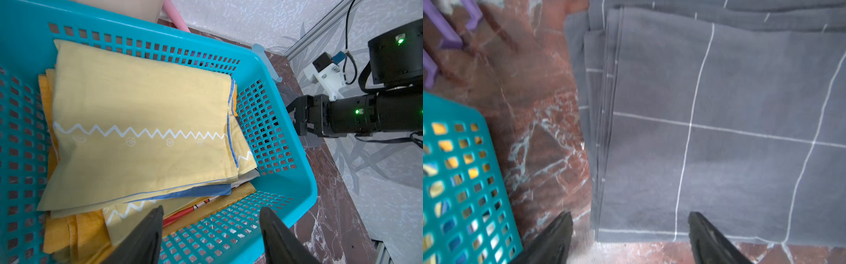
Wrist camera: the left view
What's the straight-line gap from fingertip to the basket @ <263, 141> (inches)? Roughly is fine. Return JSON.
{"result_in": 9}

